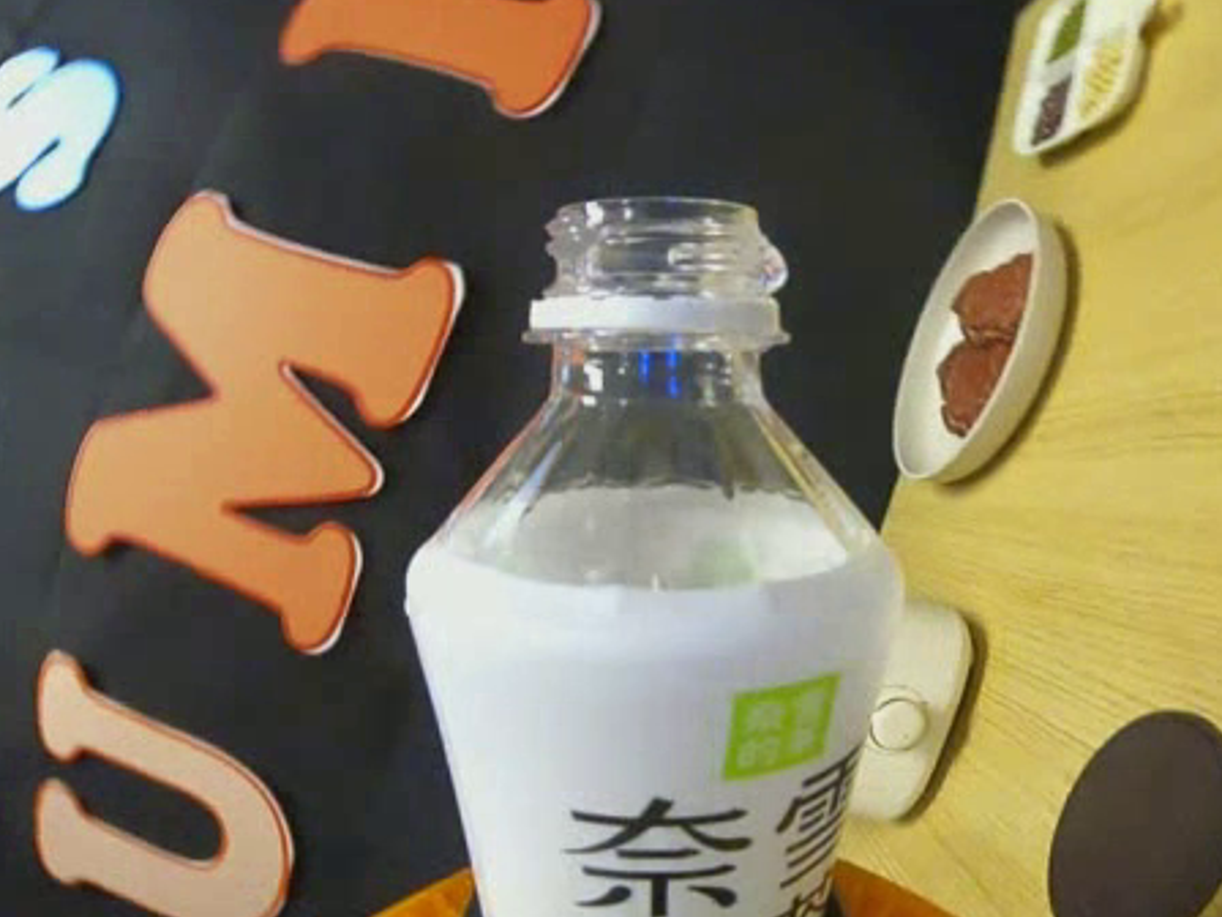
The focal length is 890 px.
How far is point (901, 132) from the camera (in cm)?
68.6
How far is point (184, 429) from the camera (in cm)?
67.3
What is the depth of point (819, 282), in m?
0.679
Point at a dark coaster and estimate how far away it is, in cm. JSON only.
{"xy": [1146, 833], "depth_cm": 22.1}
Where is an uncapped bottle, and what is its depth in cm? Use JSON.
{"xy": [656, 765], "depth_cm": 8.5}
